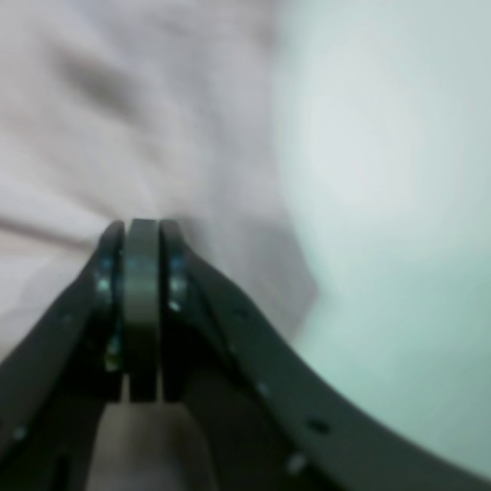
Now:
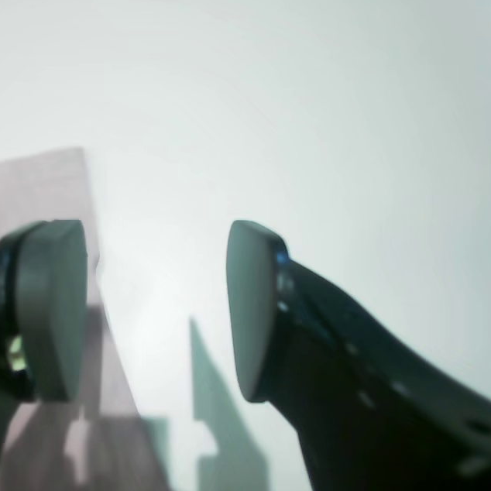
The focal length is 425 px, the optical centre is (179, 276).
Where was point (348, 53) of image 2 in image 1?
out of view
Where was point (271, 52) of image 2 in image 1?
out of view
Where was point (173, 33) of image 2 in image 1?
out of view
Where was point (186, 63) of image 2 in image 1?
out of view
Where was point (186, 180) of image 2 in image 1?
out of view
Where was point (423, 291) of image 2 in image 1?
out of view
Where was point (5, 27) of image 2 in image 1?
out of view
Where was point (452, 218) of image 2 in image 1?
out of view
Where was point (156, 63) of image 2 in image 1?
out of view
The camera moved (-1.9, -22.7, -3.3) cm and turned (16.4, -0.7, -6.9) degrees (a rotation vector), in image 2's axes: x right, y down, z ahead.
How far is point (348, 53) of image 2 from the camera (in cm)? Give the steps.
In image 1: out of view, so can't triangulate
Estimated depth ~ 25.1 cm
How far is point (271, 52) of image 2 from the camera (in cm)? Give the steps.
In image 1: out of view, so can't triangulate
Estimated depth ~ 24.5 cm
